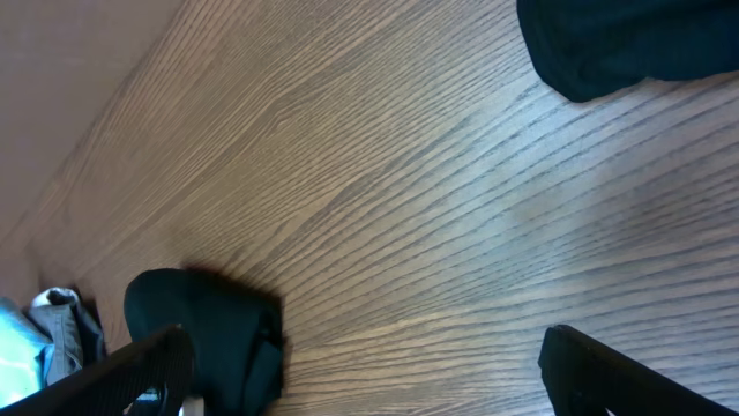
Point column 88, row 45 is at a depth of 38.6 cm.
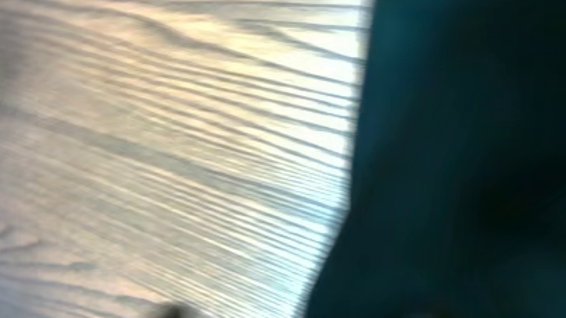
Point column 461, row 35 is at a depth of 16.2 cm.
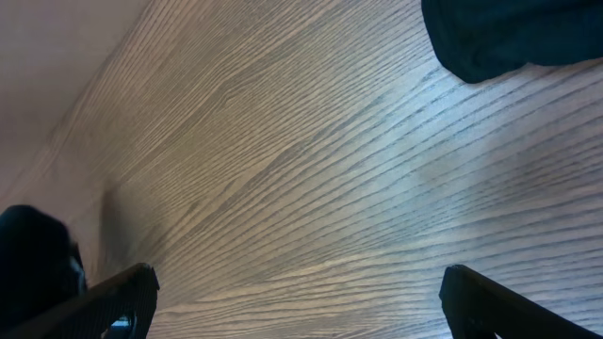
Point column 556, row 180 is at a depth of 20.8 cm.
